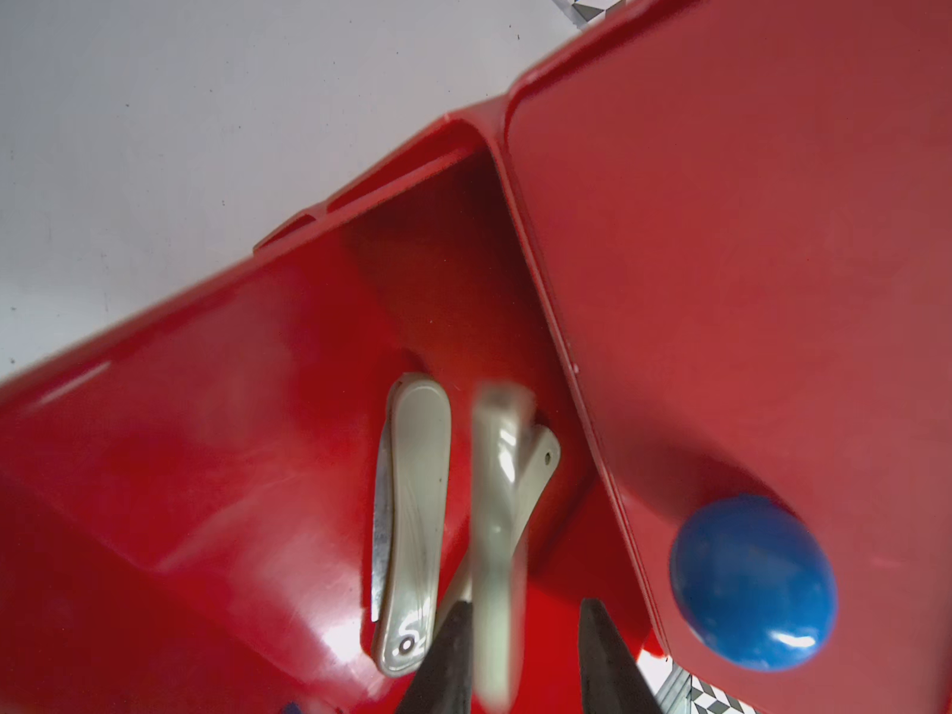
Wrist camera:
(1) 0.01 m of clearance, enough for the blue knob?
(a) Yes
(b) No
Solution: b
